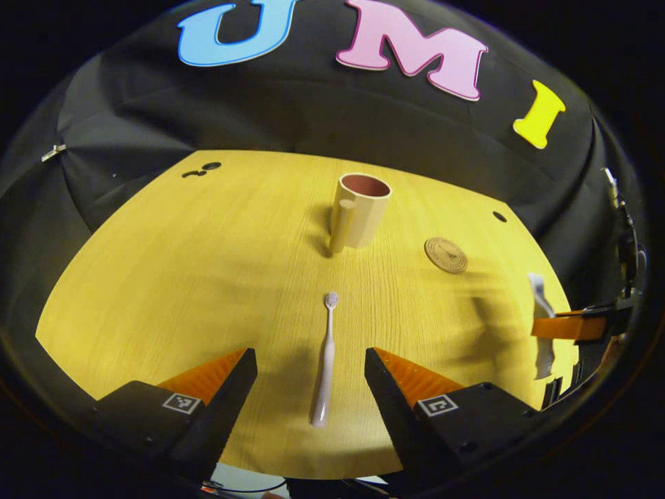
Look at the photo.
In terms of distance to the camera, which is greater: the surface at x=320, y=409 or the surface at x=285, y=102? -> The surface at x=285, y=102.
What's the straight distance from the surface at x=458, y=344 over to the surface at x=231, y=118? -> 72.6 centimetres.
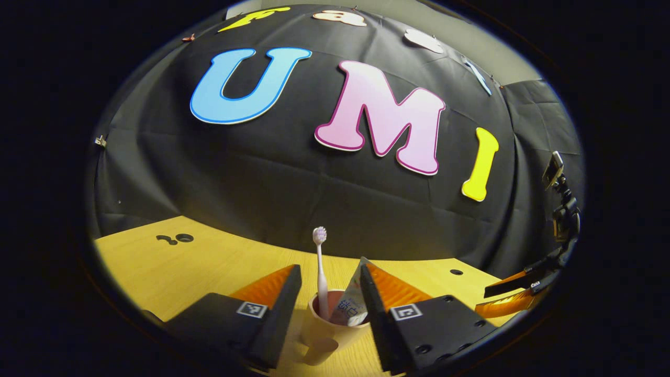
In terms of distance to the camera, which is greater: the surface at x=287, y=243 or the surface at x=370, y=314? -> The surface at x=287, y=243.
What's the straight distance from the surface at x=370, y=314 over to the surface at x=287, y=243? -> 39.4 centimetres.
